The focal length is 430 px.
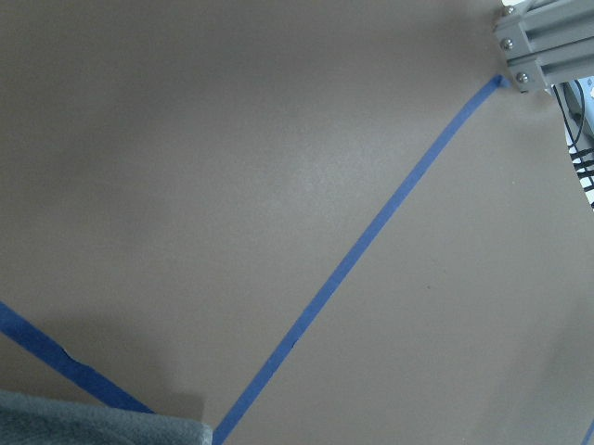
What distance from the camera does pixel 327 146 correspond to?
0.279m

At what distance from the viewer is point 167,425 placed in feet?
0.773

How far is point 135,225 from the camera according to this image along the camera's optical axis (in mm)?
223

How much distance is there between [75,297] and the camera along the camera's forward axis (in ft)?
0.692

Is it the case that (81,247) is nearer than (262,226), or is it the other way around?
(81,247)

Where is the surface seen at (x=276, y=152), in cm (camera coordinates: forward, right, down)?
(26.1, -1.3, -4.4)

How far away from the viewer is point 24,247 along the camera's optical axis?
0.199 m

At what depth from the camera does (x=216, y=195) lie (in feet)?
0.800

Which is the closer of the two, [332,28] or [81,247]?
[81,247]

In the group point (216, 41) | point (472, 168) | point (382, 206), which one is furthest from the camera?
point (472, 168)

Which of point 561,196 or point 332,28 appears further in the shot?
point 561,196

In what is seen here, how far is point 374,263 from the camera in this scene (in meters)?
0.305

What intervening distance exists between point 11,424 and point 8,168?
11.8 centimetres

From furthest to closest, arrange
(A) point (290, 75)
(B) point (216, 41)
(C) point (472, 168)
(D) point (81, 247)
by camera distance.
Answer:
(C) point (472, 168) > (A) point (290, 75) > (B) point (216, 41) > (D) point (81, 247)

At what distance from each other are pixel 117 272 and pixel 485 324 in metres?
0.303

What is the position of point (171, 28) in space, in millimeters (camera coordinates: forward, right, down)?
(226, -66, -103)

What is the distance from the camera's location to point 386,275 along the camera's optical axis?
0.312m

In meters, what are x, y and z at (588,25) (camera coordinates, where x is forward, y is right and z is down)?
(0.302, 0.206, -0.141)

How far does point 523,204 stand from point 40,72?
14.87 inches

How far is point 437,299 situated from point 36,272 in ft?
0.898

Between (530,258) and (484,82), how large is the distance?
16.6cm

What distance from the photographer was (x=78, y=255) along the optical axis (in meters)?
0.211

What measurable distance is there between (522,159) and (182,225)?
12.03 inches
